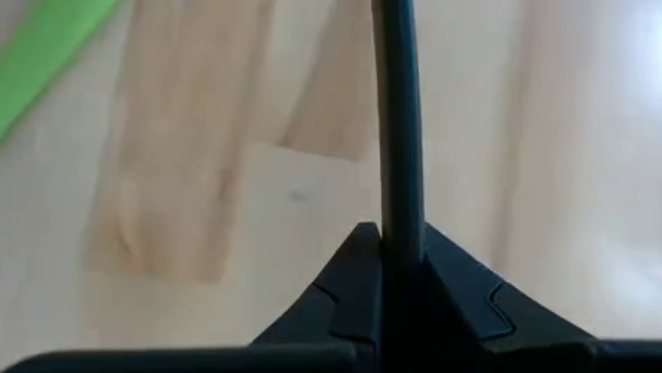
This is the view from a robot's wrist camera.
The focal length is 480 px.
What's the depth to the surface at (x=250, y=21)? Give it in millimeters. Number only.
164
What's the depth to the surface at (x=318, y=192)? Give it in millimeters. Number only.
169
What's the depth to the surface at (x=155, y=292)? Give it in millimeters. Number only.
158
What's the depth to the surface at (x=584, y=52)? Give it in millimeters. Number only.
194
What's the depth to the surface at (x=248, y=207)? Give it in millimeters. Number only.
164
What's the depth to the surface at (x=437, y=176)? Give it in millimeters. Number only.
179
